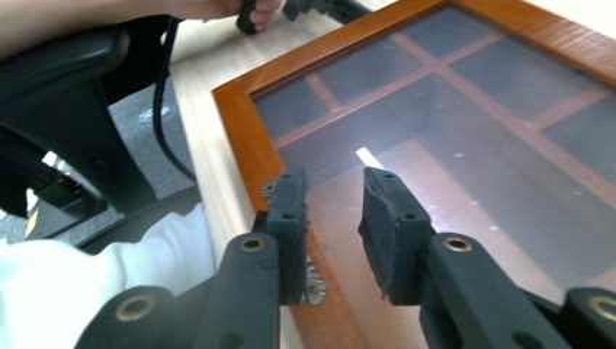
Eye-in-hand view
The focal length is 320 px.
Relative to the camera, is the spot at pixel (50, 230) farther off than the spot at pixel (169, 201)?
Answer: yes
What distance is the spot at pixel (109, 167) from the camera at? Answer in a sentence.
Answer: Looking through the camera, the spot at pixel (109, 167) is about 40.9 cm away.
The spot at pixel (22, 213) farther than the spot at pixel (201, 74) by? Answer in a sentence.
Answer: The depth offset of the spot at pixel (22, 213) relative to the spot at pixel (201, 74) is 77.8 cm.
At what distance from the camera does the spot at pixel (323, 183) appear? Answer in a sentence.
Answer: The distance between the lens and the spot at pixel (323, 183) is 19.5 cm.
What's the depth of the spot at pixel (50, 92) in this frame? Answer in a sentence.
Answer: The spot at pixel (50, 92) appears at a camera distance of 29.9 cm.
